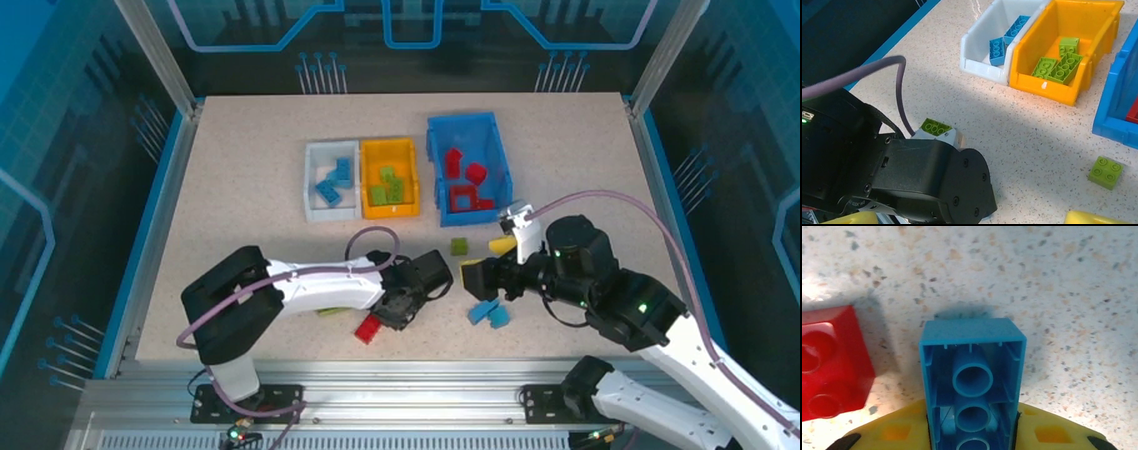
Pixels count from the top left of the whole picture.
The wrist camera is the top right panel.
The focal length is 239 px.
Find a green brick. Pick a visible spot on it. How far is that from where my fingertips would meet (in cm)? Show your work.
Where the fingertips would meet: at (970, 223), depth ≈ 9.3 cm
Green brick: at (1104, 171), depth ≈ 31.0 cm
Ahead = object depth - fingertip depth = 31.0 - 9.3 = 21.7 cm
Right of the fingertips ≈ 18.0 cm
Down from the fingertips ≈ 1.4 cm
Straight-line distance = √(ahead² + right² + down²) = √(21.7² + 18.0² + 1.4²) = 28.2 cm
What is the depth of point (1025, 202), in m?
0.346
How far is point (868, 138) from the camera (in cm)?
18.9
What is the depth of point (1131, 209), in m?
0.295
